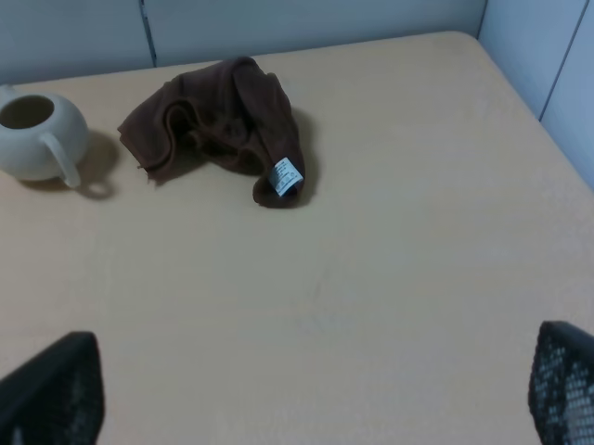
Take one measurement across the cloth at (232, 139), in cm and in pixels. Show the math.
Physical size ≈ 14.7 cm
Endpoints: (143, 168), (294, 120)
Size in the image = √((294 − 143)² + (168 − 120)²) = 158 px
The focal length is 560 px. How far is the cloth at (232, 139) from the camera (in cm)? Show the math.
Distance from the camera = focal length × physical size ÷ size in the image = 560 × 14.7 ÷ 158 = 52.1 cm
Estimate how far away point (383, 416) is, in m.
0.38
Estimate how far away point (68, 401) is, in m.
0.09
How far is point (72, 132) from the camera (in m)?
0.51
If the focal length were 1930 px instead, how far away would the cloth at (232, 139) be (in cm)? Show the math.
Distance from the camera = focal length × physical size ÷ size in the image = 1930 × 14.7 ÷ 158 = 179.6 cm
